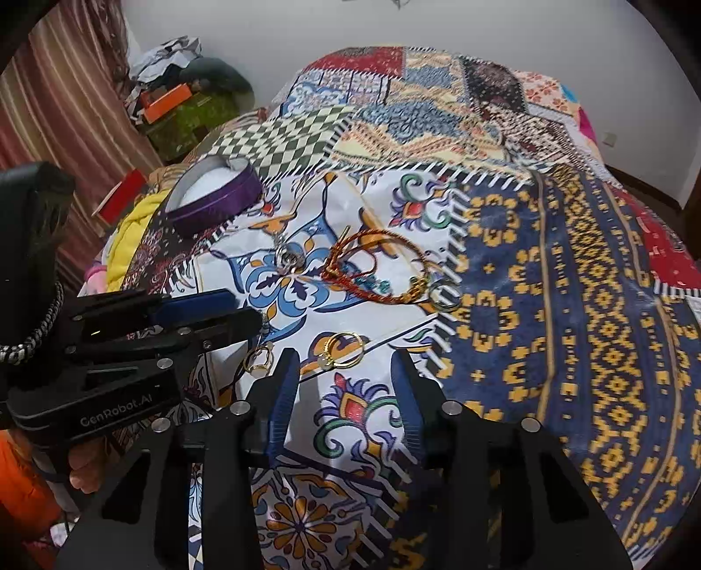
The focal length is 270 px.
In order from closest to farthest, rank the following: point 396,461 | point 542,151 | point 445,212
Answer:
point 396,461, point 445,212, point 542,151

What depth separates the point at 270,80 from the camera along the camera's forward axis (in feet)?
3.92

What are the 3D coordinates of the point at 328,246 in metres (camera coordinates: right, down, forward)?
(-0.009, -0.031, 0.188)

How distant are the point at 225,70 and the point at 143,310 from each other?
161.7 centimetres

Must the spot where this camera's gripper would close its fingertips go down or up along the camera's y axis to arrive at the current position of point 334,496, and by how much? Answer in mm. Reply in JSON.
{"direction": "down", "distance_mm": 59}

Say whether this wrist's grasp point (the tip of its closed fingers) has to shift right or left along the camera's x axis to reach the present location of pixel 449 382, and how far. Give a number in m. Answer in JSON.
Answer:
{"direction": "right", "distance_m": 0.053}

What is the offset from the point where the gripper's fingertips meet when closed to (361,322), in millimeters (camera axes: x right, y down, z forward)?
(10, -18, 21)

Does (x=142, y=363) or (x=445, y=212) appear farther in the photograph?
(x=445, y=212)

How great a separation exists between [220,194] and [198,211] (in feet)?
0.09

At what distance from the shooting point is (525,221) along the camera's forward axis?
14.8cm

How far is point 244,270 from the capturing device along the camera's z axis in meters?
0.19

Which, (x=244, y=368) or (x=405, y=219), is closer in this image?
(x=244, y=368)

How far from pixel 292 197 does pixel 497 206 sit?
0.16 meters

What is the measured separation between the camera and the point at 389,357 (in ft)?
0.45

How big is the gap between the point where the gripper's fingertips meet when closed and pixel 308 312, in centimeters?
4.3

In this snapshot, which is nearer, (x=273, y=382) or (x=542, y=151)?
(x=273, y=382)

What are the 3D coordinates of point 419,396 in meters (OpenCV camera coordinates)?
(0.026, 0.036, 0.084)

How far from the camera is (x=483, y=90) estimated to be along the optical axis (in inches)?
15.47

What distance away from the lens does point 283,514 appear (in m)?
0.09

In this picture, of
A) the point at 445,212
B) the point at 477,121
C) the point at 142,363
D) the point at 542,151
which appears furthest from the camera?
the point at 542,151

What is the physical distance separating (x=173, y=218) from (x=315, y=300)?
169mm

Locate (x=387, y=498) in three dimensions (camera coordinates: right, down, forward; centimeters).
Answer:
(2.1, 9.3, 9.3)

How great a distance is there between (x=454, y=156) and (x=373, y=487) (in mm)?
231

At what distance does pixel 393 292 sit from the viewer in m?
0.16

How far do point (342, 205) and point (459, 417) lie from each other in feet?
0.52

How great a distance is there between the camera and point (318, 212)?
200 mm

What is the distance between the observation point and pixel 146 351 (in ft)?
0.30
